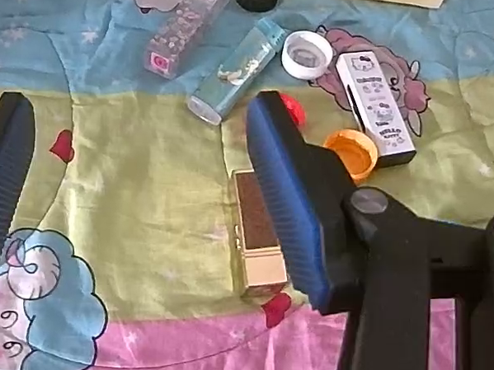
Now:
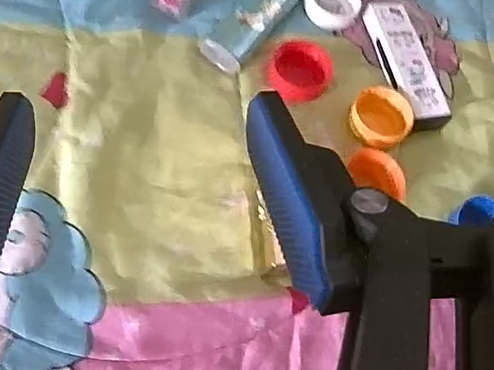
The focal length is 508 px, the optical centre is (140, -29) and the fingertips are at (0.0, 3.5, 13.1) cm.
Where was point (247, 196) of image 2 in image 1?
[227, 230]
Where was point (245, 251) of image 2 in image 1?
[226, 276]
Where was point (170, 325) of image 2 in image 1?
[162, 338]
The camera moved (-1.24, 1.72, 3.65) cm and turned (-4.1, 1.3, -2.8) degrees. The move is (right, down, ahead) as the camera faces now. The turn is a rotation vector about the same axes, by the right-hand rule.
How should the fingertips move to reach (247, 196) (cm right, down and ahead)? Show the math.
In image 1: (227, 230)
Lens distortion: significant, but it mostly cancels in the depth
With the camera's turn undone = (227, 230) rotated by (4.1, -1.3, 2.8) degrees = (201, 188)
Parallax in x = 201 − 247 = -46 px
Pixels from centre = 201 − 140 = 61 px
Depth = (focal length × move right − pixels from centre × move ahead) ÷ parallax = (508 × (-1.24) − 61 × 3.65) ÷ (-46) = (-629.92 − 222.65) ÷ (-46) = -852.57 ÷ (-46) = 18.5 cm
Right of the camera ≈ 4.2 cm
Down from the camera ≈ 8.9 cm
Offset = (right, down, depth) − fingertips = (4.2, 8.9, 18.5) − (0.0, 3.5, 13.1) = (4.2, 5.4, 5.4) cm
Would closing now pinch that exact spot? no
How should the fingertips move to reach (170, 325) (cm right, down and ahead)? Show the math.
In image 1: (162, 338)
Lens distortion: too large to triangulate
Depth ≈ 14.4 cm
Right of the camera ≈ 1.0 cm
Down from the camera ≈ 12.2 cm
Offset = (right, down, depth) − fingertips = (1.0, 12.2, 14.4) − (0.0, 3.5, 13.1) = (1.0, 8.7, 1.3) cm
Would closing now pinch that exact spot? no
